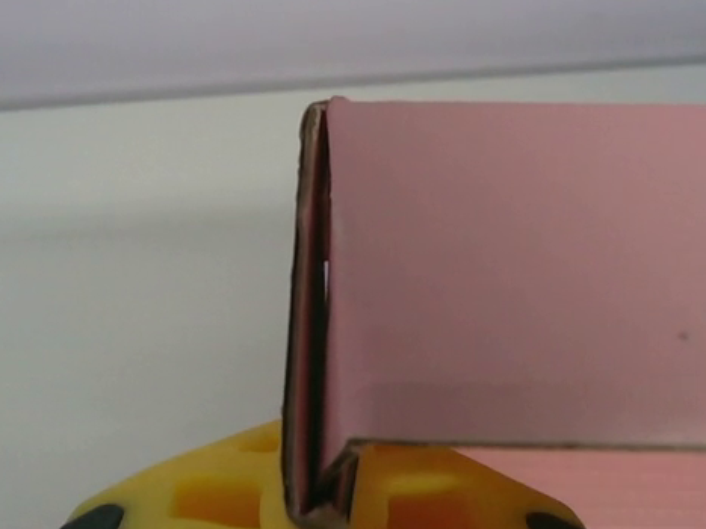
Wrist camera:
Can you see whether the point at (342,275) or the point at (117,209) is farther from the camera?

I'd go with the point at (117,209).

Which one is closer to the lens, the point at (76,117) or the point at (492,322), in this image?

Should be the point at (492,322).

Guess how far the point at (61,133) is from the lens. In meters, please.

Approximately 0.414 meters.

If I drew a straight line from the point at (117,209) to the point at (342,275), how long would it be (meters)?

0.339 meters or so.

